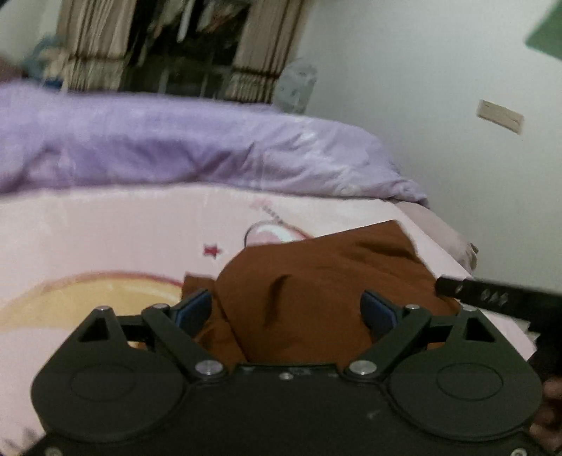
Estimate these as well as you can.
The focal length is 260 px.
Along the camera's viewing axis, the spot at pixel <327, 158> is 66.7 cm out.
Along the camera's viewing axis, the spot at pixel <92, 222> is 28.7 cm out.
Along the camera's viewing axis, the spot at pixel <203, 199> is 41.6 cm out.
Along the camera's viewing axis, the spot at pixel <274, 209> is 44.1 cm out.
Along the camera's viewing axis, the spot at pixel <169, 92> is 264.8 cm out.
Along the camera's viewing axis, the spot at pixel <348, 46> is 167.9 cm out.
